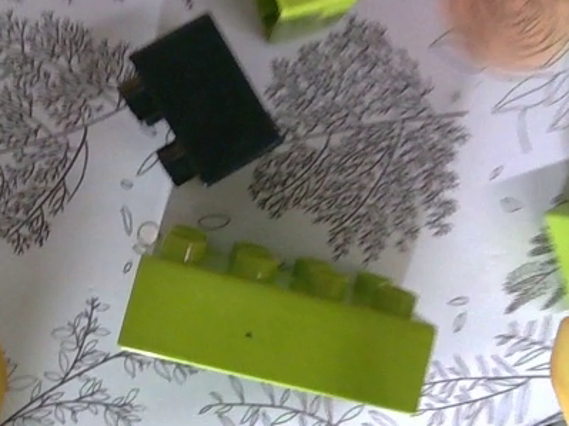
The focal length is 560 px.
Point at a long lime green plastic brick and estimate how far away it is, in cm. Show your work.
Pixel: (320, 331)
Edges: (134, 282), (429, 356)
Span in the image = sqrt((429 - 134)**2 + (356 - 282)**2) = 304 px
Physical span ~ 6.3 cm
Distance from the camera = focal length * physical span / span in the image = 560 * 6.3 / 304 = 11.6 cm
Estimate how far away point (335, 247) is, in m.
0.146
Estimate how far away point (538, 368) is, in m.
0.150
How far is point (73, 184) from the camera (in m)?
0.140
